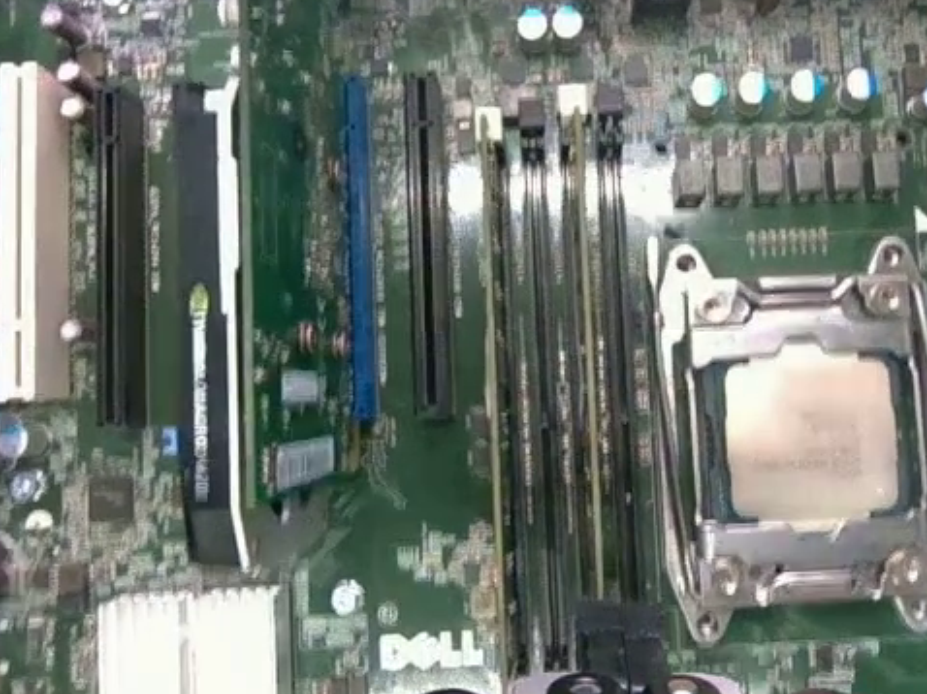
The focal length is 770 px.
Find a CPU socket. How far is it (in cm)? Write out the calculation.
Location: (811, 481)
Edges: (798, 276), (818, 601)
Apparent span = √((818 − 798)² + (601 − 276)²) = 326 px
Physical span ≈ 8.4 cm
Depth = focal length × physical span / apparent span = 770 × 8.4 / 326 = 19.8 cm
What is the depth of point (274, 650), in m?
0.19
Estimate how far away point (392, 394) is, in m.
0.20
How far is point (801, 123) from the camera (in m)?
0.21
